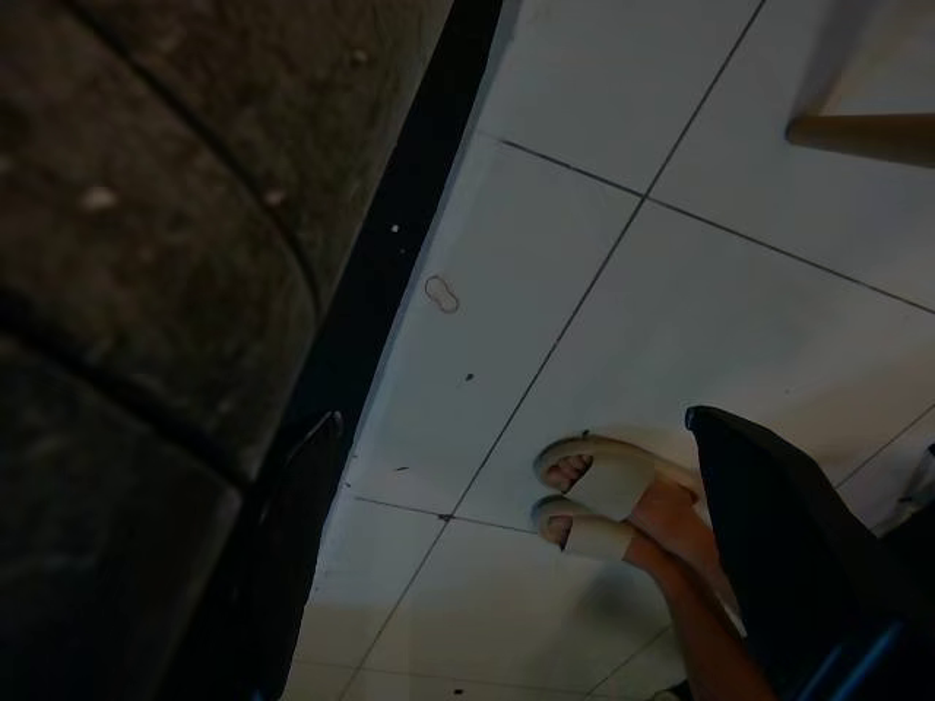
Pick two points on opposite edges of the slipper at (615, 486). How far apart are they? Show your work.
Actual size ~ 10.5 cm
Opposite edges: (604, 514), (632, 445)
Apparent size = sqrt((632 - 604)**2 + (514 - 445)**2) = 74 px
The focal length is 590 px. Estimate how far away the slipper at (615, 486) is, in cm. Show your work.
Depth = focal length * actual size / apparent size = 590 * 10.5 / 74 = 83.7 cm
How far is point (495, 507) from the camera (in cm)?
82.5
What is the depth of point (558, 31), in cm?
49.6
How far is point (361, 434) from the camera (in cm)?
76.4
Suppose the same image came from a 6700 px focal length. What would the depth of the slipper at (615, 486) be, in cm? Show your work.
Depth = focal length * actual size / apparent size = 6700 * 10.5 / 74 = 950.7 cm
